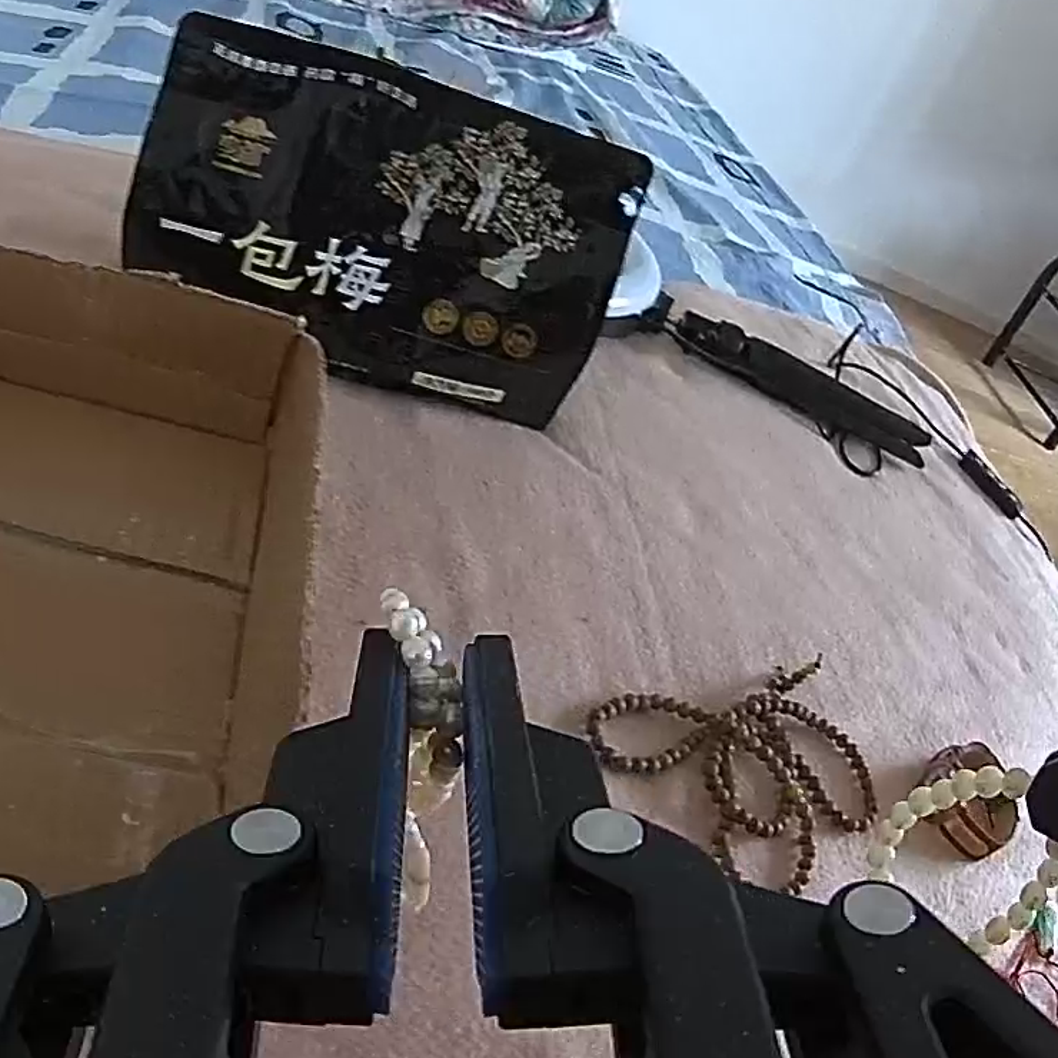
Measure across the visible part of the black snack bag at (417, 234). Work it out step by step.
Real size: about 23.2 cm
Endpoints: (143, 145), (608, 297)
Size in pixels = sqrt((608 - 143)^2 + (297 - 145)^2) = 489 px
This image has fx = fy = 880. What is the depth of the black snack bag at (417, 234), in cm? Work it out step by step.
Distance from the camera = focal length * real size / size in pixels = 880 * 23.2 / 489 = 41.8 cm
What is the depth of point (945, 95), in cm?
164.9
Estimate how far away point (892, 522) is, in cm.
51.9
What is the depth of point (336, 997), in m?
0.066
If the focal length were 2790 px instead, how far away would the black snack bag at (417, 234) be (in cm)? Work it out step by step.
Distance from the camera = focal length * real size / size in pixels = 2790 * 23.2 / 489 = 132.4 cm
